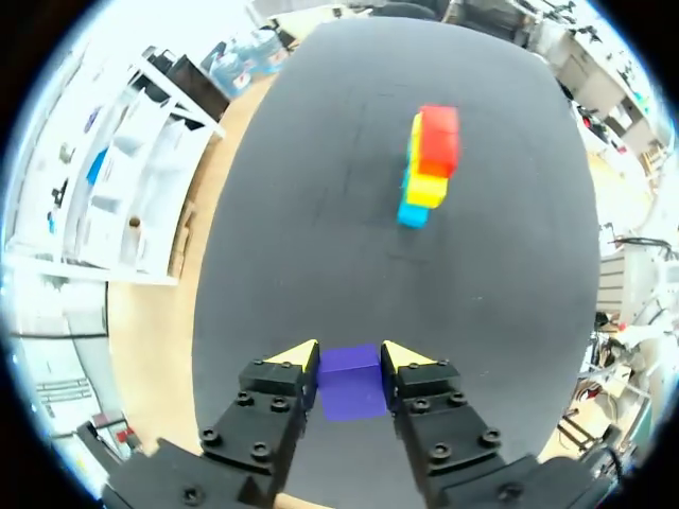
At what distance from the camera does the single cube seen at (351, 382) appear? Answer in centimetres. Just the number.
9.1
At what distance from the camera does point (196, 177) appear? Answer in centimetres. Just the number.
130.2
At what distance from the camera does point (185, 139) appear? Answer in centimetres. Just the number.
101.3
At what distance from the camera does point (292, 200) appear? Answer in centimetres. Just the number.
29.8
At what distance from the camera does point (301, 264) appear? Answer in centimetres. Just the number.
28.5
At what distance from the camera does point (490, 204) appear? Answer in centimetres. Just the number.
25.0
